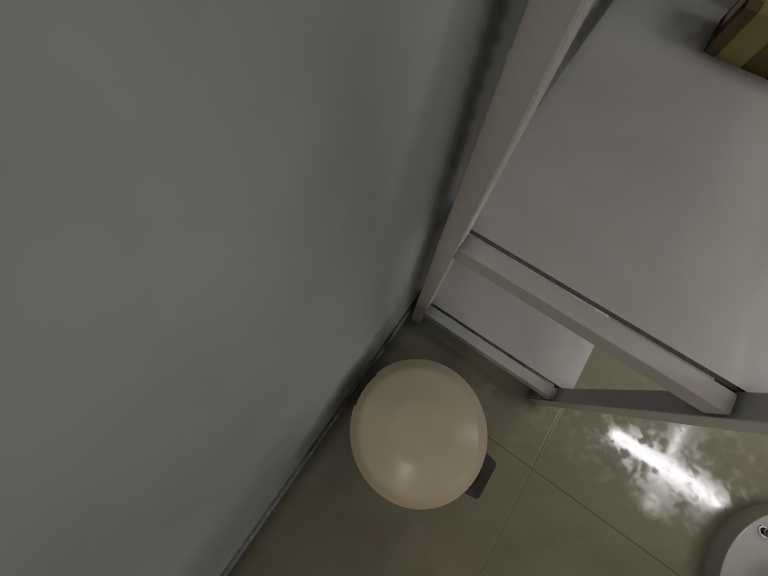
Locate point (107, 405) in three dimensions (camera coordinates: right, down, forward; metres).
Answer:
(-0.095, 0.040, 0.104)

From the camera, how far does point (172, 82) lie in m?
0.066

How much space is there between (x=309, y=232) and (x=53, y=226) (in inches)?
3.82

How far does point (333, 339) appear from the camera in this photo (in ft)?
1.079

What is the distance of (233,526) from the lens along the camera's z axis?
1.553ft

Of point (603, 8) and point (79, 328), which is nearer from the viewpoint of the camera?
point (79, 328)

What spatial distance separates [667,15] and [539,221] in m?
0.543

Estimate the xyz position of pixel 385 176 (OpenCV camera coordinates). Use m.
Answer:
(0.001, -0.072, 0.195)

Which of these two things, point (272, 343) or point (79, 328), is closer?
point (79, 328)

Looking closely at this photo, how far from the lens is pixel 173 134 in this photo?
7.2 centimetres

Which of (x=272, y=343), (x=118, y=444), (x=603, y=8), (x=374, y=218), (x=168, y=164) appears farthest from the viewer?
(x=603, y=8)

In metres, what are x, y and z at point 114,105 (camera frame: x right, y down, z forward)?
(-0.053, -0.036, 0.060)

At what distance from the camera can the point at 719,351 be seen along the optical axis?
15.40 inches

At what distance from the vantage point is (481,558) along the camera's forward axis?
2.573 ft

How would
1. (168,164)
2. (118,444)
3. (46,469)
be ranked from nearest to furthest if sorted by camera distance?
(168,164), (46,469), (118,444)

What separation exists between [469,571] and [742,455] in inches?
32.63

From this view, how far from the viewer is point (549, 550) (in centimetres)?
78.8

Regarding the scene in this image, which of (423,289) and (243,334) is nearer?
(243,334)

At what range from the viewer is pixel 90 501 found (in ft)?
0.416

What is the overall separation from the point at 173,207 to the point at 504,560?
1072 mm

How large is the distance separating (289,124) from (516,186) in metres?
0.449

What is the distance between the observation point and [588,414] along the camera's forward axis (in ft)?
2.905

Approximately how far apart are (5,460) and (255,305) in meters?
0.087
